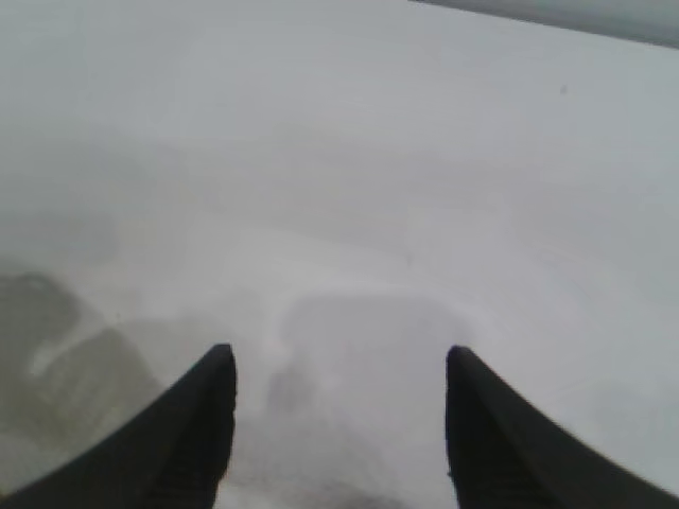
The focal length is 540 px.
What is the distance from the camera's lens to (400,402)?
9.12 inches

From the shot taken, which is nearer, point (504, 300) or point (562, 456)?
point (562, 456)

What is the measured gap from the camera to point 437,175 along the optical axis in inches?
10.10

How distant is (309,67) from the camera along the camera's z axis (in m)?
0.28

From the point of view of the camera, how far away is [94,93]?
0.29m

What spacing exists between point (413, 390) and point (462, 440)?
126 mm

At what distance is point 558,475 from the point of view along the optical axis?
0.242 ft

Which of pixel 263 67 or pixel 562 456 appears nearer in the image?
pixel 562 456

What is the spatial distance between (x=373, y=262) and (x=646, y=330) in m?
0.12

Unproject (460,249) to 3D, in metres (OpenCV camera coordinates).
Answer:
(0.053, 0.003, 0.246)

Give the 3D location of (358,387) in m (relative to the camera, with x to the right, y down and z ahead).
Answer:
(0.006, 0.062, 0.234)

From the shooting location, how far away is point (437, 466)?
224mm

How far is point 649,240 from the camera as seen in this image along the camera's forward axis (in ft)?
0.79

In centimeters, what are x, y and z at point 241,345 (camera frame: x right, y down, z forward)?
(-4.5, 4.6, 24.3)

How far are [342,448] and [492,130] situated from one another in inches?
6.33

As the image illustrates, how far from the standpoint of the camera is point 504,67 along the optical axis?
27.8 centimetres

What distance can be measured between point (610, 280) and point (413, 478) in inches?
4.69

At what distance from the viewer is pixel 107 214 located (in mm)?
265

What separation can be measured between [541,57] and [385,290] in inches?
5.75

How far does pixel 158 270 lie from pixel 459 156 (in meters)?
0.15
